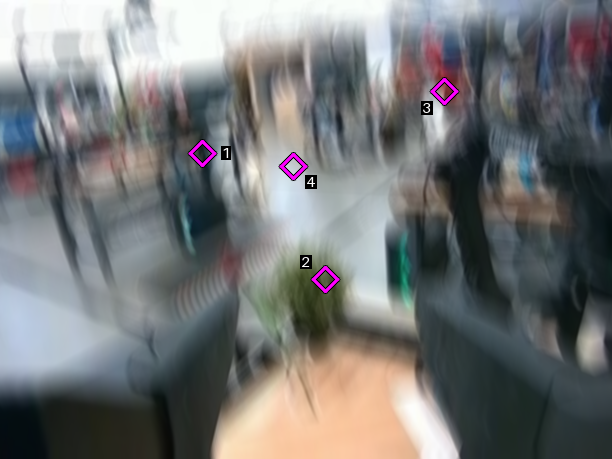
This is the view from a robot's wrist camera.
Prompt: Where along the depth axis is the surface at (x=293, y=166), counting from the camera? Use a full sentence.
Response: The surface at (x=293, y=166) has a depth from the camera of 20ft.

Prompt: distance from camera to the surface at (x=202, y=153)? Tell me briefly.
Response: The surface at (x=202, y=153) is at a depth of 14ft.

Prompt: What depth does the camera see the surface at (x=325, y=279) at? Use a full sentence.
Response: The image puts the surface at (x=325, y=279) at a depth of 3ft.

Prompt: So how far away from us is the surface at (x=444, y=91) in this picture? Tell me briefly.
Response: The surface at (x=444, y=91) is at a depth of 17ft.

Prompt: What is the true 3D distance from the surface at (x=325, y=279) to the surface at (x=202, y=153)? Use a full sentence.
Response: Going straight from the surface at (x=325, y=279) to the surface at (x=202, y=153) covers 12ft.

